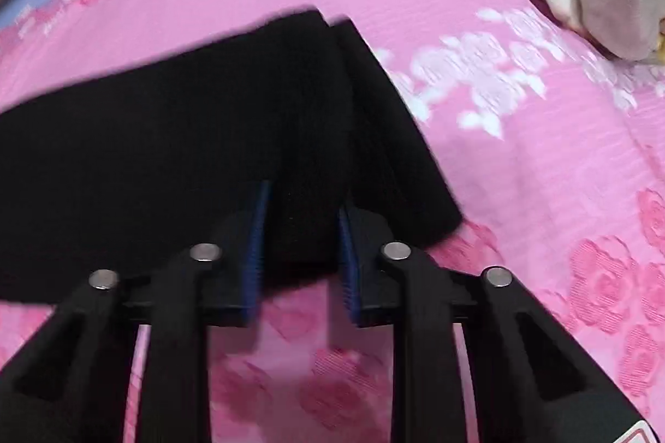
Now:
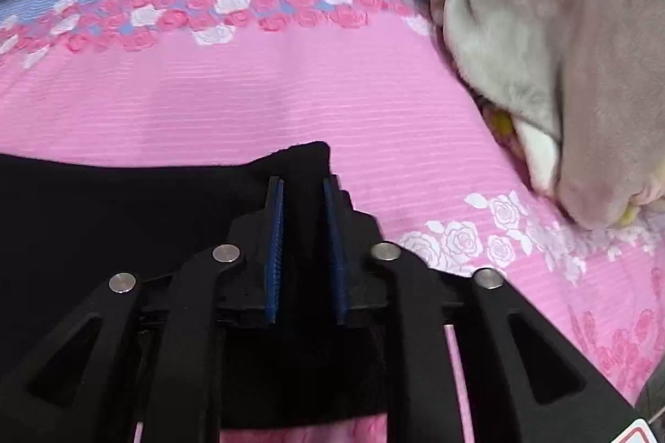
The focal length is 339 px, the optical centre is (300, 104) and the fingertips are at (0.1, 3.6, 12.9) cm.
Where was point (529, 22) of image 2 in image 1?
out of view
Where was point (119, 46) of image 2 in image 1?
out of view
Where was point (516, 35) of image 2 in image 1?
out of view
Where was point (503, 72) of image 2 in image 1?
out of view
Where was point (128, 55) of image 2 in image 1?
out of view
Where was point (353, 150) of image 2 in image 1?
[356, 2]
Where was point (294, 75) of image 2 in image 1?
out of view
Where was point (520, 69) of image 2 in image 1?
out of view
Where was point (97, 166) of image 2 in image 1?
[116, 67]
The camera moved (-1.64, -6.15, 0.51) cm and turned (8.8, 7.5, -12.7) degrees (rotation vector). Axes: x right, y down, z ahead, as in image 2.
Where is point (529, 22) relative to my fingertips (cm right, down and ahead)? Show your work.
In image 1: out of view, so can't triangulate
Depth by eye ≈ 23.3 cm
Right of the camera ≈ 19.4 cm
Down from the camera ≈ -7.0 cm
From the fingertips = (right, down, depth) - fingertips = (19.4, -7.0, 23.3) - (0.1, 3.6, 12.9) = (19.3, -10.6, 10.4) cm
Between the fingers? no
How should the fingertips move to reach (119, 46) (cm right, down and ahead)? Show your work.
In image 1: out of view, so can't triangulate
Depth by eye ≈ 28.0 cm
Right of the camera ≈ -17.0 cm
Down from the camera ≈ -5.5 cm
From the fingertips = (right, down, depth) - fingertips = (-17.0, -5.5, 28.0) - (0.1, 3.6, 12.9) = (-17.1, -9.1, 15.1) cm
Between the fingers? no
